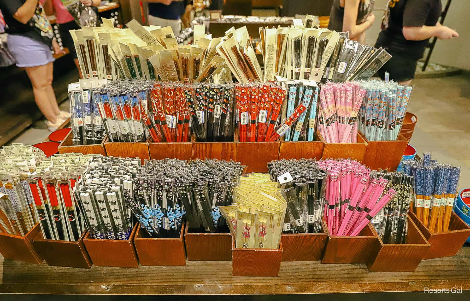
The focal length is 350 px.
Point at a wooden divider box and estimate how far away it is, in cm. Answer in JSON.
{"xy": [399, 252], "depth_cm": 79.8}
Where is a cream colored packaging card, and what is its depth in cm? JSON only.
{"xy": [270, 54], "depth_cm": 102.2}
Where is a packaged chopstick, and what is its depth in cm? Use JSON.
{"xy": [433, 191], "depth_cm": 87.4}
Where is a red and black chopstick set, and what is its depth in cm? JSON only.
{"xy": [258, 110], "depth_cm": 90.4}
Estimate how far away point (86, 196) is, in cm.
73.3
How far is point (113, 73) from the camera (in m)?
1.04
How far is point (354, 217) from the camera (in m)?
0.85
